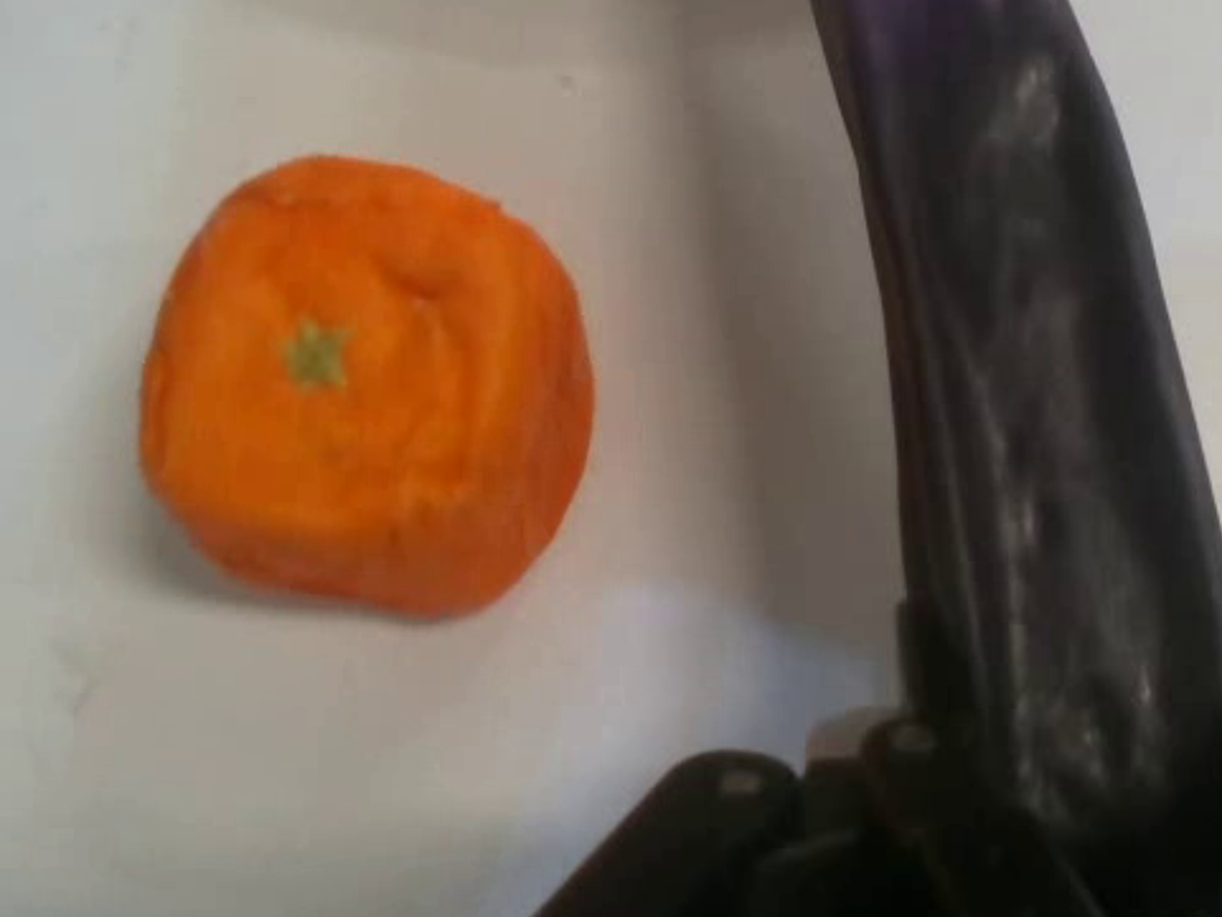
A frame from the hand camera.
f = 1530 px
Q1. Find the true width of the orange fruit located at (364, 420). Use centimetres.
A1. 6.5 centimeters.

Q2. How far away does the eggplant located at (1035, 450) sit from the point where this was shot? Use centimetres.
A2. 16.9 centimeters.

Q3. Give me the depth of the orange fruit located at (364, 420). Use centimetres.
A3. 19.4 centimeters.

